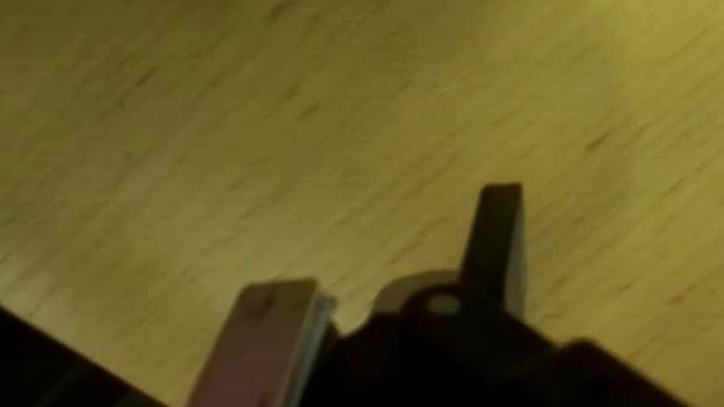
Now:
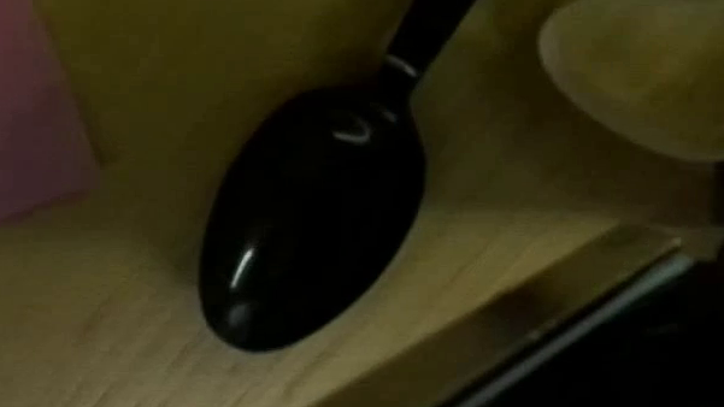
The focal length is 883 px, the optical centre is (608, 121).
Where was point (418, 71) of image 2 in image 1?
out of view
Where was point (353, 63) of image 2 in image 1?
out of view
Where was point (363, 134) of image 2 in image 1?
out of view
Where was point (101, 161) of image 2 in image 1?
out of view
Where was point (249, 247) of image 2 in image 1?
out of view
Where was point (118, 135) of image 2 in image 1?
out of view
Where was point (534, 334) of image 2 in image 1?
on the gripper
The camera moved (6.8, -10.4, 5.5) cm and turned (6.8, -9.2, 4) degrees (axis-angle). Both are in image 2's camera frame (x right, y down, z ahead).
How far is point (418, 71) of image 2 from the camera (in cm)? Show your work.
Same point in image 1: out of view, so can't triangulate
Depth by eye ~ 16.7 cm
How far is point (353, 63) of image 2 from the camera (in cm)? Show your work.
Same point in image 1: out of view, so can't triangulate
Depth by eye ~ 17.3 cm
